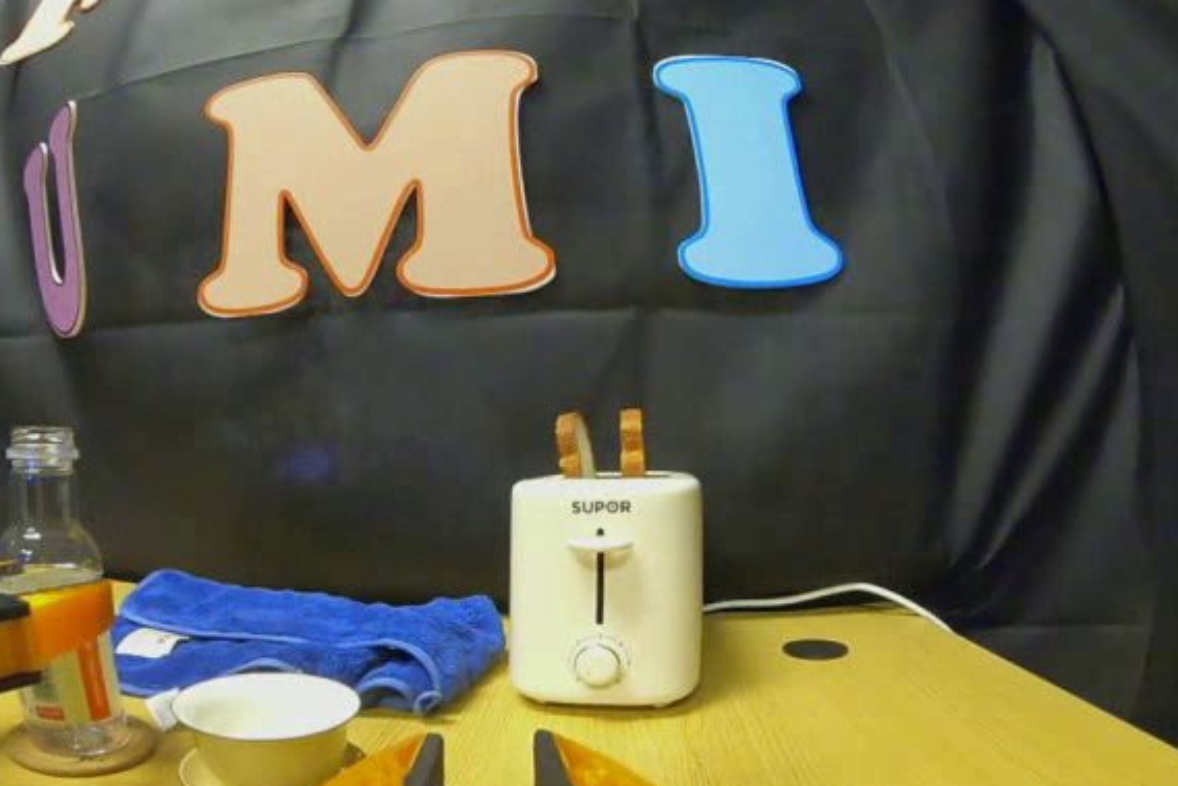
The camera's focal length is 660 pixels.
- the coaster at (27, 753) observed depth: 0.278 m
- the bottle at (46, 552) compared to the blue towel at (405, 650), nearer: The bottle
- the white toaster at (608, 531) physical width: 0.127 m
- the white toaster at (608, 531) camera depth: 0.405 m
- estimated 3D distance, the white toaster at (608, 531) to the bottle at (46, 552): 0.331 m
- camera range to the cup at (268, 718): 0.302 m
